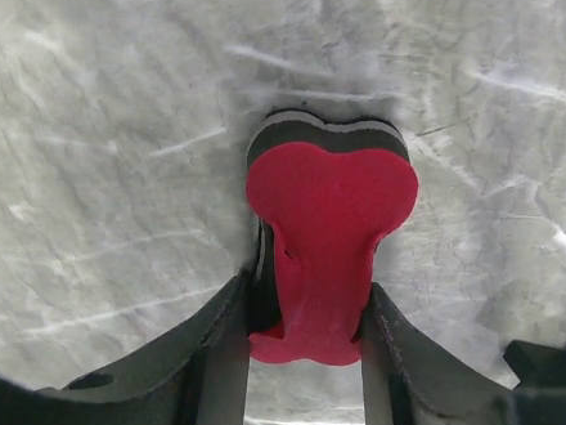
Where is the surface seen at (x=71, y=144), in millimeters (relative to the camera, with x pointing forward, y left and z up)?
(128, 51, 16)

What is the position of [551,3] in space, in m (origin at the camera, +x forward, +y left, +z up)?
(0.107, -0.059, 0.046)

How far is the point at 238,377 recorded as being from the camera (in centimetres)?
12.1

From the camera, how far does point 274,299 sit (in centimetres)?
12.8

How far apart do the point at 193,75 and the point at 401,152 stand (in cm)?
5.0

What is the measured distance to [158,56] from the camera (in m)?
0.12

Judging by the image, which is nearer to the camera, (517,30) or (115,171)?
(517,30)

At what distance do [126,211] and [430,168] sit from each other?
0.268 ft

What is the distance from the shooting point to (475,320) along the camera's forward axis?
6.42 inches

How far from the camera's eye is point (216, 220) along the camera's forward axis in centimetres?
14.0

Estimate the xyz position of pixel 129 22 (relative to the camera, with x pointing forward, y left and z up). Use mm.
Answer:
(112, 32, 40)

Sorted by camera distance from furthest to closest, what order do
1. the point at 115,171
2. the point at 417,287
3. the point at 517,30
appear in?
the point at 417,287 > the point at 115,171 > the point at 517,30

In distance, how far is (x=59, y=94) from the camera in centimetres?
12.1

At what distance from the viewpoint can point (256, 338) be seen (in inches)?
5.21

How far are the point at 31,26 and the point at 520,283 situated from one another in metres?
0.15

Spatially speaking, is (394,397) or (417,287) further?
(417,287)

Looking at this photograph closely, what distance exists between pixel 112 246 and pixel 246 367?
51 mm

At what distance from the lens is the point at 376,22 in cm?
11.1

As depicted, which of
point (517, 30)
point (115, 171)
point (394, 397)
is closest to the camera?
point (394, 397)

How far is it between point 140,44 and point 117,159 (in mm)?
30

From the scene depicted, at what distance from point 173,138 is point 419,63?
0.06 m

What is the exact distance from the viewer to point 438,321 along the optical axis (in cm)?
16.3

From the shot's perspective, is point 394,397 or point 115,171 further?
point 115,171
